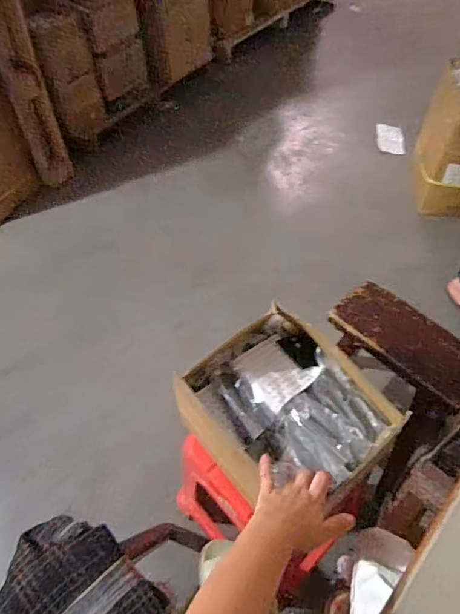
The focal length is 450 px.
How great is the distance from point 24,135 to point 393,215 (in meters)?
1.92

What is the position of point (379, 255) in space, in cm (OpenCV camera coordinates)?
(69.7, -23.8, 208.1)

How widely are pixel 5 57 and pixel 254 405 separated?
2098 mm

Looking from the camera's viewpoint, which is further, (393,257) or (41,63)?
(41,63)

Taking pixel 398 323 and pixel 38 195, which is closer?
pixel 398 323

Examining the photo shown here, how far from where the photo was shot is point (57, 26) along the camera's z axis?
227.6 centimetres

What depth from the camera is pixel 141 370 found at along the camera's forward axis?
1970 mm

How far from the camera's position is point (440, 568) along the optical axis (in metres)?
0.50

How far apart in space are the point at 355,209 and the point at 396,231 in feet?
0.74

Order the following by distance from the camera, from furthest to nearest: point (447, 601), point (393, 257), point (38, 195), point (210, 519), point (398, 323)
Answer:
1. point (38, 195)
2. point (393, 257)
3. point (210, 519)
4. point (398, 323)
5. point (447, 601)

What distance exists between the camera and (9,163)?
7.714ft

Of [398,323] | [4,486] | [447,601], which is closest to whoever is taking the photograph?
[447,601]

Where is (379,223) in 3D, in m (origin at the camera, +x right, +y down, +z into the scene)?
(0.713, -0.398, 2.137)

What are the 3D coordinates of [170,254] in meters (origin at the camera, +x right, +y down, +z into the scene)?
(-0.305, -0.267, 2.284)

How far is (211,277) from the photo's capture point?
2253mm

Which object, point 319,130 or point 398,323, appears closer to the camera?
point 398,323

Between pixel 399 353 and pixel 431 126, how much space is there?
58.24 inches

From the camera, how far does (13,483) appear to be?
5.014 feet

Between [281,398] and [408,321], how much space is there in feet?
1.42

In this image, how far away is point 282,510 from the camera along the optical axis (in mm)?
544

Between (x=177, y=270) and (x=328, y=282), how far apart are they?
2.464 ft

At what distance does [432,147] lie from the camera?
2.02 m

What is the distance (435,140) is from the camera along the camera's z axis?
2014mm
